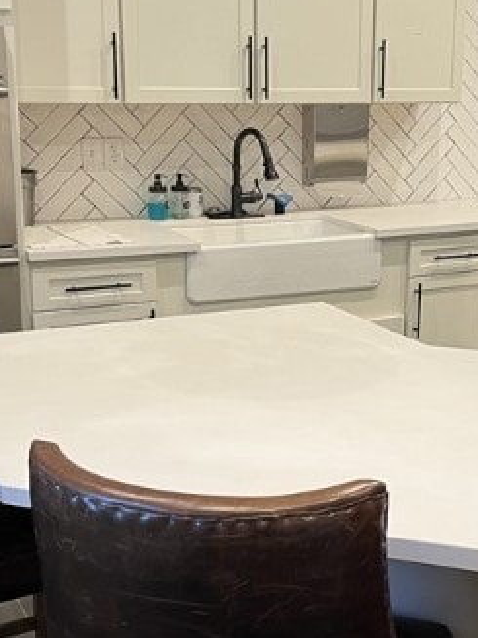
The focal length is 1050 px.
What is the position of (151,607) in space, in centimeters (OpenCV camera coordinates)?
(-9, 31, 113)

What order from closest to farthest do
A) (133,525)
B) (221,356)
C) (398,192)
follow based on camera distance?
(133,525), (221,356), (398,192)

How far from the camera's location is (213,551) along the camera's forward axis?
42.5 inches

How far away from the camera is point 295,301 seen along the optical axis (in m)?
3.75

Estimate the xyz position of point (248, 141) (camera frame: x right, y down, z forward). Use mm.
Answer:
(43, -720, 4257)

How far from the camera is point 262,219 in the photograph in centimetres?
414

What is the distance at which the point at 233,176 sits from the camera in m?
4.18

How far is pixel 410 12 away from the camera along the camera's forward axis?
4.03 metres

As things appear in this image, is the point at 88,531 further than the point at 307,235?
No

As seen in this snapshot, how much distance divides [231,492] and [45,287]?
2132 millimetres

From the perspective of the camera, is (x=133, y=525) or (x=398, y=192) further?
(x=398, y=192)

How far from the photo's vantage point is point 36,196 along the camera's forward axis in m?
3.96

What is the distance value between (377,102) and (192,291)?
1169mm

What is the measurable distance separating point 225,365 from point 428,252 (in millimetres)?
2096

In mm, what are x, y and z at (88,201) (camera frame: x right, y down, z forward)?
(-567, -446, 4057)

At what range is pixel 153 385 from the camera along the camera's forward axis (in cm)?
191

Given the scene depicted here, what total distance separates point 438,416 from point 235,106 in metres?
2.66

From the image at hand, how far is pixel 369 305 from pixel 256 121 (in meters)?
0.92

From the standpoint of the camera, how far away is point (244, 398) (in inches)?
71.9

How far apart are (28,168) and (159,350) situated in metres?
1.96

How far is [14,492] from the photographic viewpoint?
145 cm

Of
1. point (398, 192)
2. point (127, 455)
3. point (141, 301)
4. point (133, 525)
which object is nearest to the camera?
point (133, 525)

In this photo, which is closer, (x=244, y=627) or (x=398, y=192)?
(x=244, y=627)
